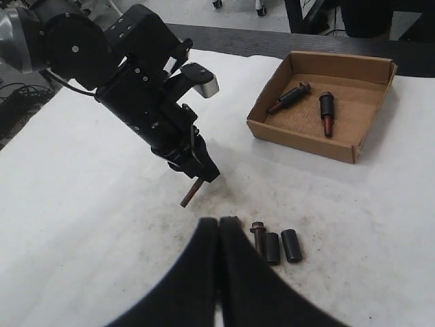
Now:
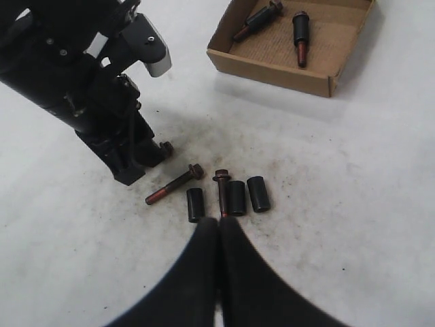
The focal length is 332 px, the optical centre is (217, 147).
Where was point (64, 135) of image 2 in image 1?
[119, 187]
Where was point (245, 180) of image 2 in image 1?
[278, 233]
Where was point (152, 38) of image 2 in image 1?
moved
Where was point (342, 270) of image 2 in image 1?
[369, 318]
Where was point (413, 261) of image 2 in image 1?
[434, 312]
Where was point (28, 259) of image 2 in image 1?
[79, 297]
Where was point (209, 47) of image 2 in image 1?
[248, 118]
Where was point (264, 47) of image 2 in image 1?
[294, 119]
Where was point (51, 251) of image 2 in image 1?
[101, 290]
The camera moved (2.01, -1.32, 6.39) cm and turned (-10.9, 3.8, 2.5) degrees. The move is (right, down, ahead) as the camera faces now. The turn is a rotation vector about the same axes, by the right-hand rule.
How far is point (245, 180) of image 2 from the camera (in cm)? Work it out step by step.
In image 1: (278, 233)
Lens distortion: small
With the camera's turn undone = (278, 233) rotated by (10.9, -3.8, -2.5) degrees = (256, 165)
Disparity in y = 165 - 180 = -15 px
Pixels from centre = 165 - 147 = 18 px
Depth = (focal length * move down - pixels from centre * move ahead) / disparity = (332 * (-1.32) - 18 * 6.39) / (-15) = (-438.24 - 115.02) / (-15) = -553.26 / (-15) = 36.9 cm
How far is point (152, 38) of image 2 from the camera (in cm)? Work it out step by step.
In image 1: it moved, so can't triangulate
Depth ≈ 28.7 cm
